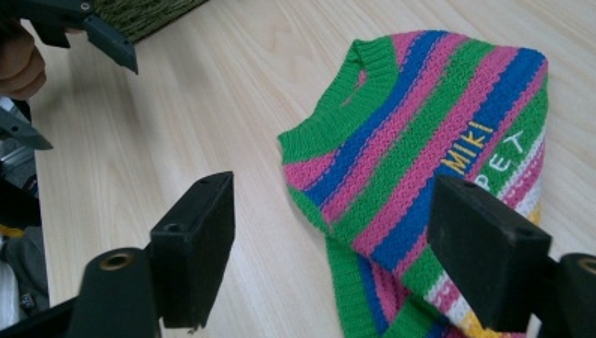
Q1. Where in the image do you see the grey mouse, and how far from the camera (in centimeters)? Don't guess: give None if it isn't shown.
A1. None

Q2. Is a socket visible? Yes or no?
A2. no

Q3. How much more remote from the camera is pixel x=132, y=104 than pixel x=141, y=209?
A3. 4.9 centimeters

